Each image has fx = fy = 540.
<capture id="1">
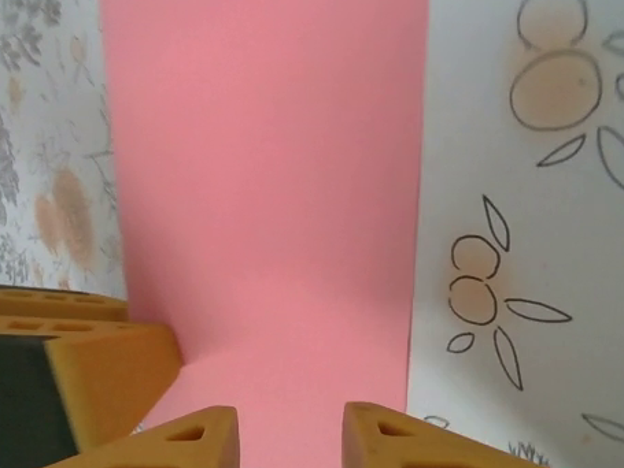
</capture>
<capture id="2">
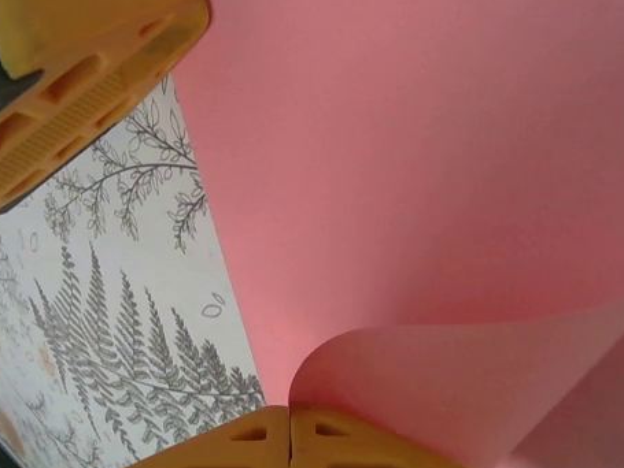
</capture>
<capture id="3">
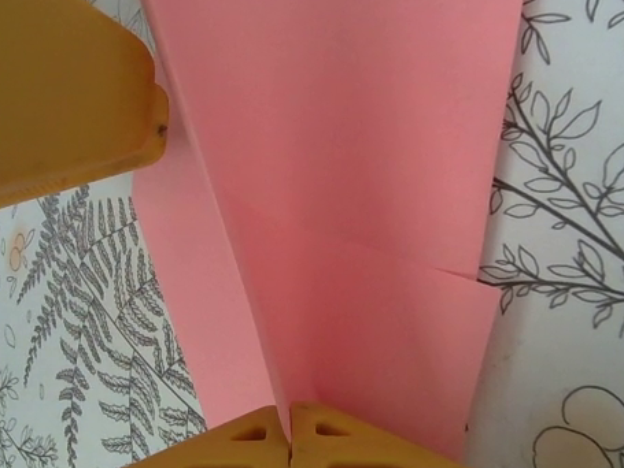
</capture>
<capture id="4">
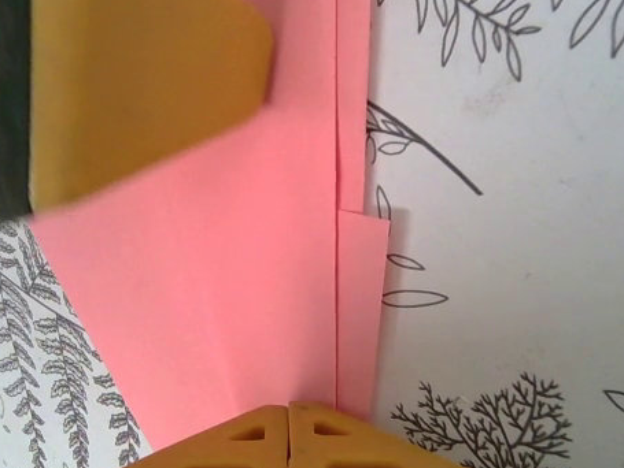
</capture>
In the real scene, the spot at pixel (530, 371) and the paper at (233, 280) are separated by two inches, point to point.
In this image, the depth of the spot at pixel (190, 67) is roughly three inches.
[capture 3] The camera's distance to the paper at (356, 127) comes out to four inches.
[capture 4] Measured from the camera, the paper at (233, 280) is four inches away.
